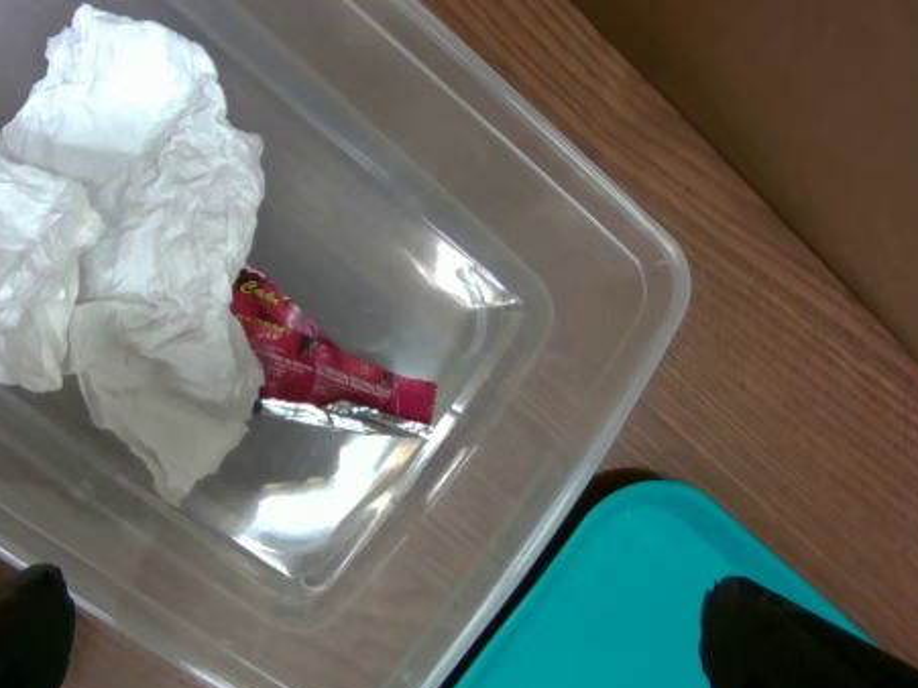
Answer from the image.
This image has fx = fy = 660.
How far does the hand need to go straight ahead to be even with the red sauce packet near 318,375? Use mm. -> 158 millimeters.
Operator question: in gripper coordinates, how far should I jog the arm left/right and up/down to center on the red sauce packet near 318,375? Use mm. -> Left: 27 millimeters / down: 43 millimeters.
